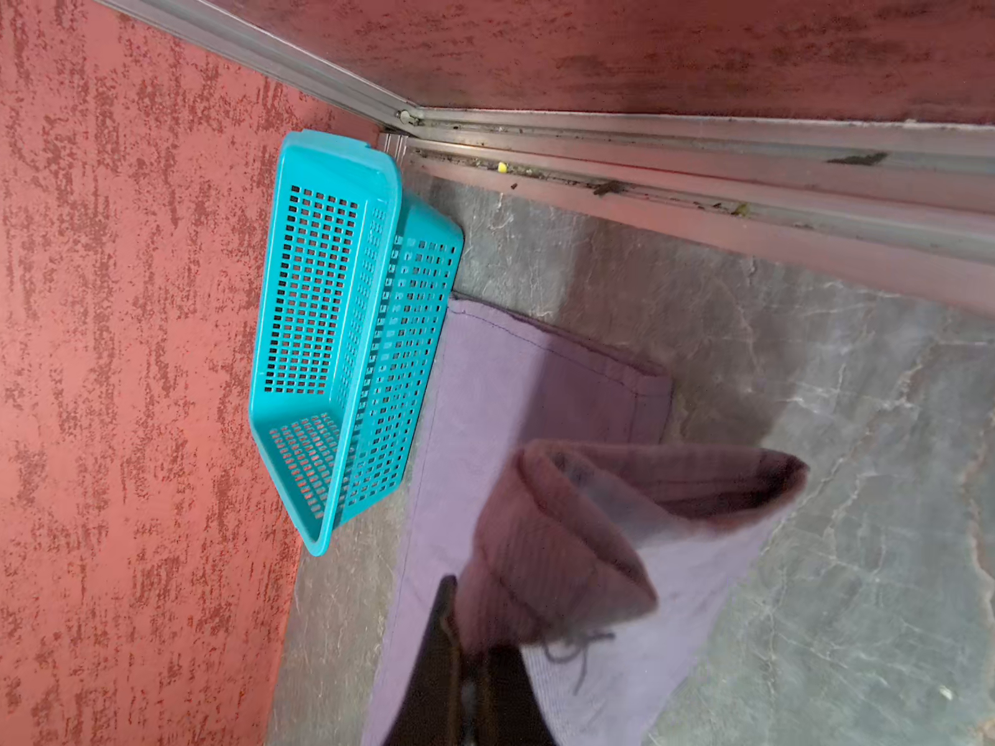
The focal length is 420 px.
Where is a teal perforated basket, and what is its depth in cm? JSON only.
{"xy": [362, 257], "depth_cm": 53.4}
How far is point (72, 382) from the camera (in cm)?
44.9
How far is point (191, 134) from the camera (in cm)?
43.5
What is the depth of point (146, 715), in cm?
68.3
